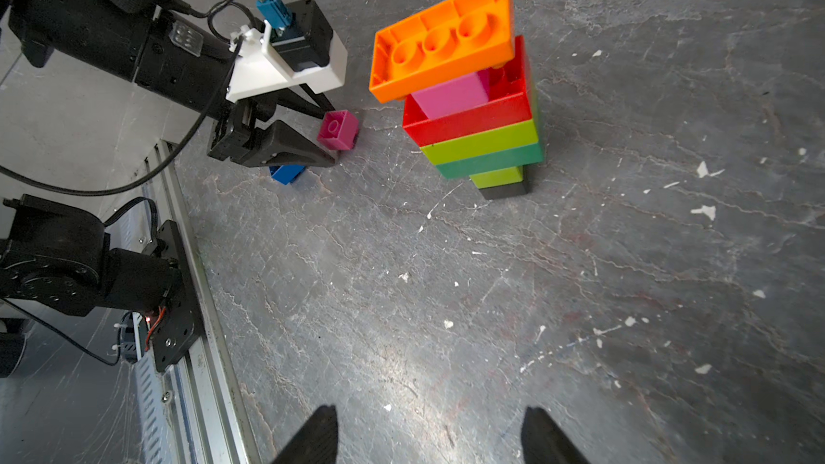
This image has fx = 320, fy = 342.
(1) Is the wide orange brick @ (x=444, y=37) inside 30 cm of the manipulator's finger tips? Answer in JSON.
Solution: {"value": true}
